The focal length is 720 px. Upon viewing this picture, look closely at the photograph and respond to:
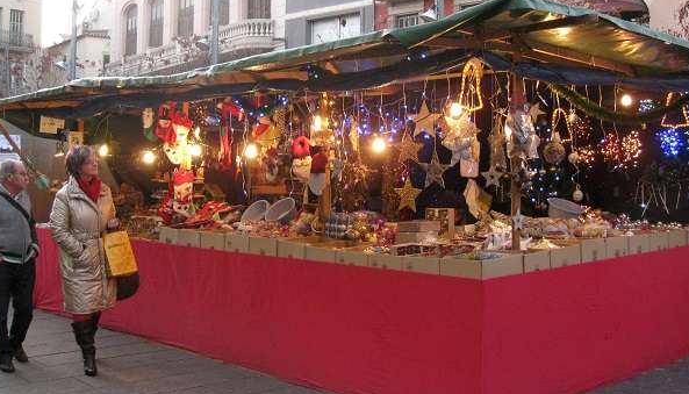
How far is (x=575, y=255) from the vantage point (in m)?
5.30

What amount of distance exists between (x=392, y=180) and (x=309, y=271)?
9.98 ft

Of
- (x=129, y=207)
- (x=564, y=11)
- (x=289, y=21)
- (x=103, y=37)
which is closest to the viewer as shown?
(x=564, y=11)

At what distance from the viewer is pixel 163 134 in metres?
8.17

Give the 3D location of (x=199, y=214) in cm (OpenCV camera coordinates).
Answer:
(-155, 19, 779)

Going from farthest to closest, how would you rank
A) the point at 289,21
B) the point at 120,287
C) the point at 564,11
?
the point at 289,21
the point at 120,287
the point at 564,11

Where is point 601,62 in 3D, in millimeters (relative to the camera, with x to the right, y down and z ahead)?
(2152, -1130, 6003)

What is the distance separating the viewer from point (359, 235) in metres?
6.20

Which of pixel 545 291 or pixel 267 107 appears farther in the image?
pixel 267 107

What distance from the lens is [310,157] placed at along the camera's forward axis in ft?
22.6

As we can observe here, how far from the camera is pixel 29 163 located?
9.93m

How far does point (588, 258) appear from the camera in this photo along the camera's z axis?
543 cm

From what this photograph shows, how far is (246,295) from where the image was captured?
20.2 feet

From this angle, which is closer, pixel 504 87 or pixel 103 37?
pixel 504 87

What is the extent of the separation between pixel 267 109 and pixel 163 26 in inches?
1049

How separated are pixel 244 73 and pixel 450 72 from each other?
6.38 ft

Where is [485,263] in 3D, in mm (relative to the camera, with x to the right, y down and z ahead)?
(866, 408, 4452)

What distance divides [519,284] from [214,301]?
9.52 ft

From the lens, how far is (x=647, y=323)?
604 centimetres

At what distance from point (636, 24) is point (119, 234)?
4.26 metres

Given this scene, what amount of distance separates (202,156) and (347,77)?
3313mm

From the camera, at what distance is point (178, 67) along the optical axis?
29.3 m

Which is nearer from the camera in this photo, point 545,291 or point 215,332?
point 545,291
